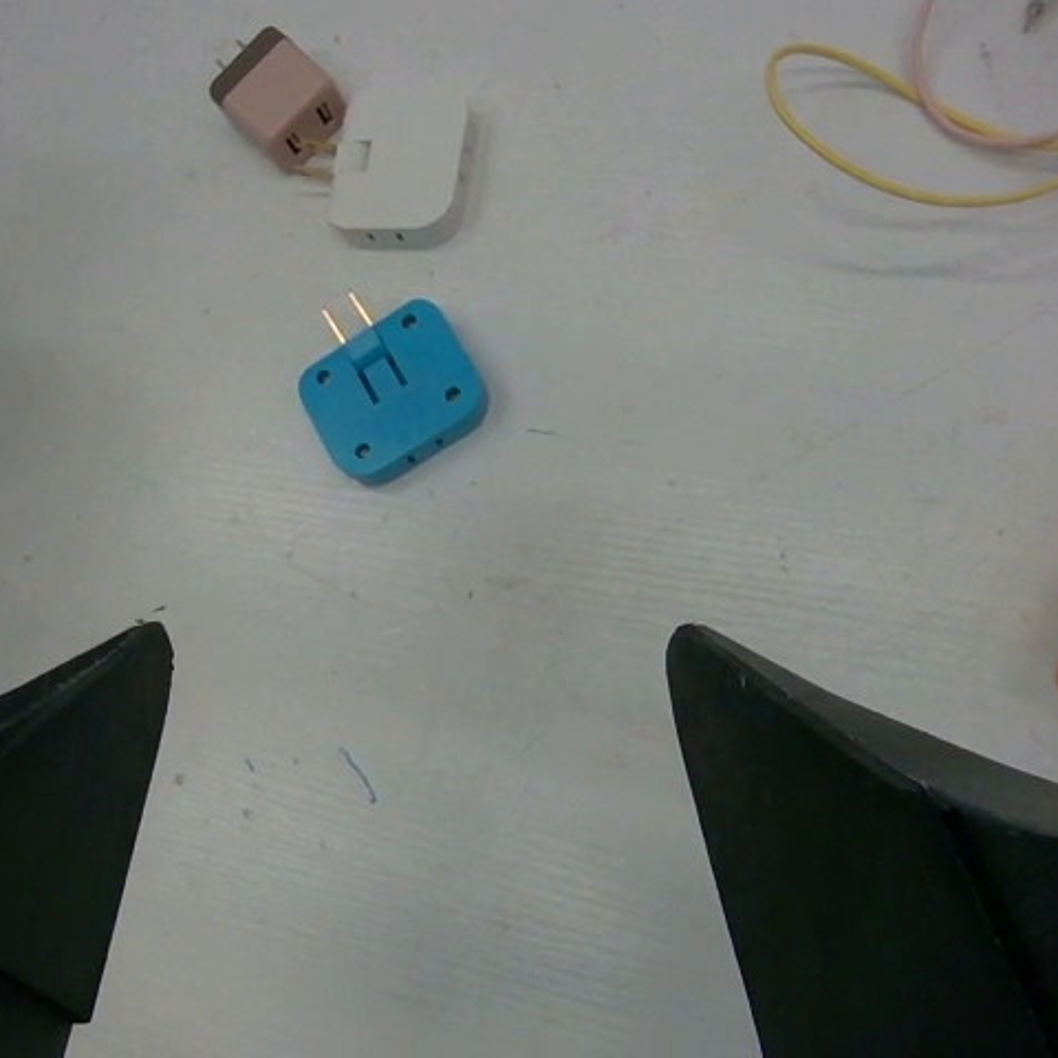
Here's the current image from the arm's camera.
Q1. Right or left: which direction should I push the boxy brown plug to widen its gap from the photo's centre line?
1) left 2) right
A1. 1

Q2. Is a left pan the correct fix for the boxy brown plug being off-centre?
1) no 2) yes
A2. 2

